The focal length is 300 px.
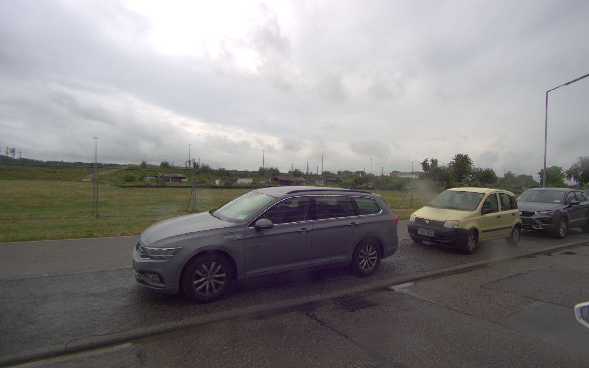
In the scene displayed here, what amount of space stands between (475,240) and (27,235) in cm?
1059

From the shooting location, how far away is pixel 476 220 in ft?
24.3

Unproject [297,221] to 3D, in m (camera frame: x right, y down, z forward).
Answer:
(0.01, 0.53, 4.70)

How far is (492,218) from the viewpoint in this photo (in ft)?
25.8

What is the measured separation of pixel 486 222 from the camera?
767 centimetres

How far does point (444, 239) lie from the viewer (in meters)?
7.21

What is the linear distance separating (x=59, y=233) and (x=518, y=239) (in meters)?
12.7

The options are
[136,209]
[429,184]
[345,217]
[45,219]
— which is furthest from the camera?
[429,184]

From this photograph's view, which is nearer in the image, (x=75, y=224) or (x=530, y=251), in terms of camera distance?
(x=530, y=251)

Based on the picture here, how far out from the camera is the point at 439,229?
23.6ft

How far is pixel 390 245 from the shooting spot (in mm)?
5676

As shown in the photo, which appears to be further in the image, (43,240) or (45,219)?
(45,219)

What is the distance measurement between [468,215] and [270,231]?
5403 mm

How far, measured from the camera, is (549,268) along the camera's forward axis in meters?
6.16

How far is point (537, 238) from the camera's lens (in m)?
9.64

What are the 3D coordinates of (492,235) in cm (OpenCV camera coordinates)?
(511, 124, 790)

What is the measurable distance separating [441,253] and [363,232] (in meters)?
2.93

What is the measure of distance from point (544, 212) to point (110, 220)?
1390cm

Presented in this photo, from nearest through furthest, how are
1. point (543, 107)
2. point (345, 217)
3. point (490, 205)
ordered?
point (345, 217) < point (490, 205) < point (543, 107)

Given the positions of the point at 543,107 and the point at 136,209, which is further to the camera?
the point at 543,107

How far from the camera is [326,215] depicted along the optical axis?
5002mm

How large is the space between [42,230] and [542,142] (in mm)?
28317

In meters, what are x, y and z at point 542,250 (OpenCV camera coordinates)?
(6.55, 1.65, 8.04)
